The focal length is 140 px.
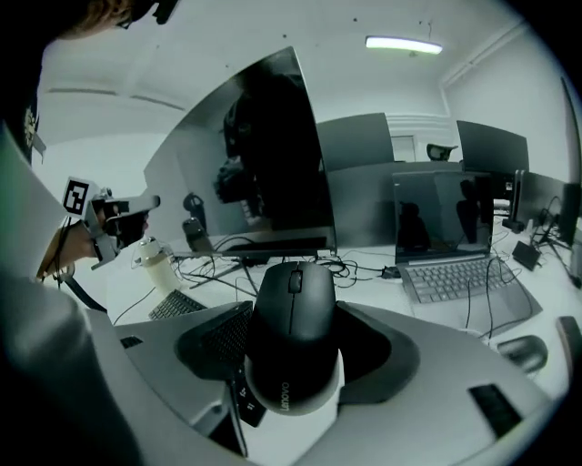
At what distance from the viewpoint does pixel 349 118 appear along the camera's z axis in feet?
1.374

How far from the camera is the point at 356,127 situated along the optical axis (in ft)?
1.399

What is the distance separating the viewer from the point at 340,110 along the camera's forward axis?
2.260 meters

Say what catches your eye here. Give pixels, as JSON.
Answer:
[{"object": "mouse", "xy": [294, 327]}, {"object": "keyboard", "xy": [177, 306]}]

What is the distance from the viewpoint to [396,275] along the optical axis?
28.4cm

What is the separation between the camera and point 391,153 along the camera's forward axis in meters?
0.420
